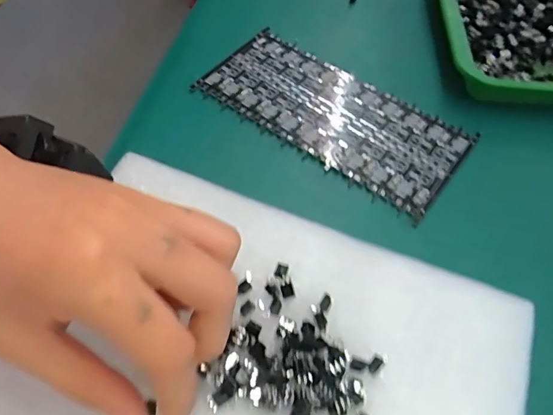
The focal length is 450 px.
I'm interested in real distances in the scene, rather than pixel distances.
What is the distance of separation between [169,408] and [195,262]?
0.050m

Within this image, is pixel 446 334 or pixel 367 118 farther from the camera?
pixel 367 118

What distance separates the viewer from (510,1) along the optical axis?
345 mm

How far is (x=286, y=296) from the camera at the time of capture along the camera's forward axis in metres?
0.207

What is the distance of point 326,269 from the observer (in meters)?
0.215

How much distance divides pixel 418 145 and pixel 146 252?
0.192m

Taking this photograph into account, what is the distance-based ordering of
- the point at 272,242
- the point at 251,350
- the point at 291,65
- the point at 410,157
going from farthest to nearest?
the point at 291,65 → the point at 410,157 → the point at 272,242 → the point at 251,350

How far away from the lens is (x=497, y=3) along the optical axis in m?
0.338

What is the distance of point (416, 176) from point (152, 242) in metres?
0.172

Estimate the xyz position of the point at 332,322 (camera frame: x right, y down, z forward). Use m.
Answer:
(0.025, 0.051, 0.202)

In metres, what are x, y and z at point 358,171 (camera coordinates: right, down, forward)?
(0.046, -0.021, 0.263)

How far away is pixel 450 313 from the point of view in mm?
209

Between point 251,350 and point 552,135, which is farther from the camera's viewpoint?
point 552,135

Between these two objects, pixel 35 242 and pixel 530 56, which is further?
pixel 530 56

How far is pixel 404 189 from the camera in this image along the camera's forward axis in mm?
259

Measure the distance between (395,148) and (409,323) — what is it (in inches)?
4.37

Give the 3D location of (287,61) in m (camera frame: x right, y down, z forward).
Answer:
(0.007, -0.100, 0.313)

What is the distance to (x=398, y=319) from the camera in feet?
0.679

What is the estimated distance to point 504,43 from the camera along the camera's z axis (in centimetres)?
32.5

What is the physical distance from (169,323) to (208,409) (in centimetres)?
5.9

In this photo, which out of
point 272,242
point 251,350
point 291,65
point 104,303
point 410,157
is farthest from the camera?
point 291,65

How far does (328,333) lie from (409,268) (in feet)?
0.170

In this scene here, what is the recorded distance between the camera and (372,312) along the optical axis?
0.678 feet
